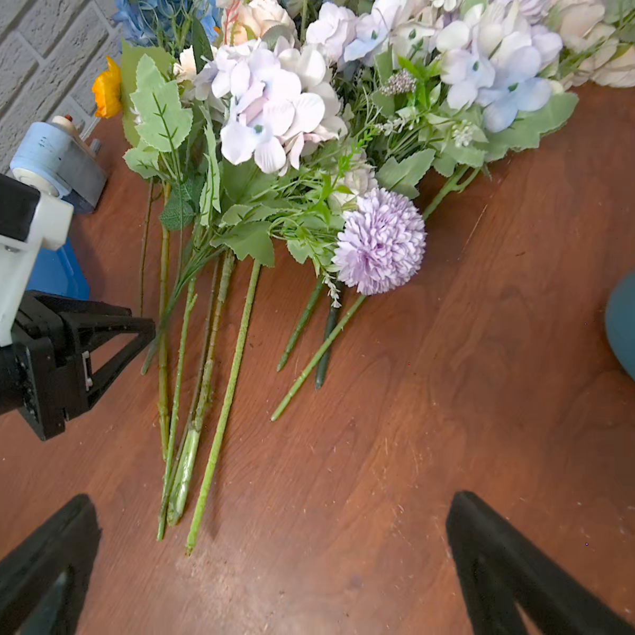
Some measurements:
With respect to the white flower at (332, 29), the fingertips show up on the left side of the frame.
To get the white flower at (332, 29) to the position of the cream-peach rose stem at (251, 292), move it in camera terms 6.4 cm left, 17.9 cm down and 6.7 cm forward.
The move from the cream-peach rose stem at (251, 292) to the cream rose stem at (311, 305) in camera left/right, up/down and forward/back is 5.2 cm right, 1.2 cm down and 2.6 cm back.
